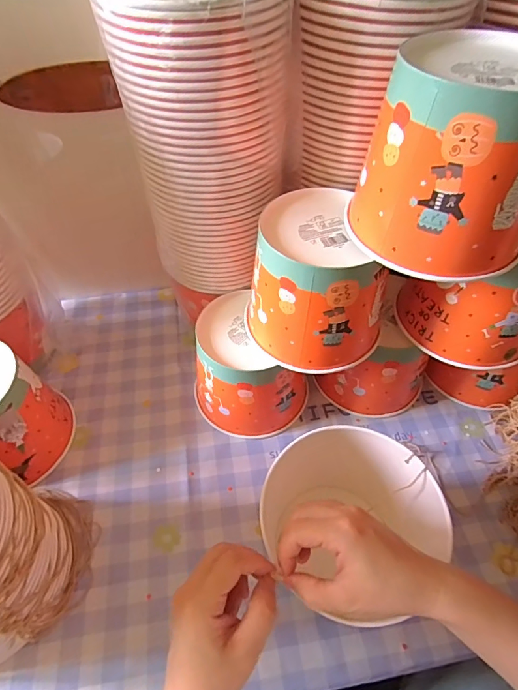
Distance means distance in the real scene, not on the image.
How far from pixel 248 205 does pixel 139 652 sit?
1.553 feet

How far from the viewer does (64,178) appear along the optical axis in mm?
604

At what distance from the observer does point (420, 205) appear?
303 millimetres

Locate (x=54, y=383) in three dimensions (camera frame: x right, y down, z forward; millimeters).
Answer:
(-306, 58, 597)

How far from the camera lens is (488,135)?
0.255 m

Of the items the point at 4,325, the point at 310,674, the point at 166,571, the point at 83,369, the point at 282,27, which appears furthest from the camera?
the point at 83,369

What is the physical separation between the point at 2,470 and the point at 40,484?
0.136 meters

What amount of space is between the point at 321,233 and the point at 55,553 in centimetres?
42.8

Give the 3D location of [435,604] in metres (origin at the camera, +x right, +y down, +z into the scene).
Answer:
(0.119, 0.175, 0.269)

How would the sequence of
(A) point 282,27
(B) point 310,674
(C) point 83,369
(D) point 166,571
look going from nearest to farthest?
(A) point 282,27 → (B) point 310,674 → (D) point 166,571 → (C) point 83,369

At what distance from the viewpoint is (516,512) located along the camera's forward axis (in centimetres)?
47.3

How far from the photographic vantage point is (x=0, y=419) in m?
0.432

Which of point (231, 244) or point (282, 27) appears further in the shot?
point (231, 244)

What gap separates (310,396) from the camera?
1.925ft

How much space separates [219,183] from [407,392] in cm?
36.4

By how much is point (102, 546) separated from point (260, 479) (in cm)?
19.8

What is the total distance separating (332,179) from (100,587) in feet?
1.685

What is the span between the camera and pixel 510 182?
27.6 centimetres

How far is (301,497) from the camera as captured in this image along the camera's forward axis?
0.506 m

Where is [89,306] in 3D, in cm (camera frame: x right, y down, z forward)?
(-29.9, -6.8, 70.1)

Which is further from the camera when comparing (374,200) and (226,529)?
(226,529)

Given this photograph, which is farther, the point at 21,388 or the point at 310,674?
the point at 21,388

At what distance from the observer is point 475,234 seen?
0.304 metres
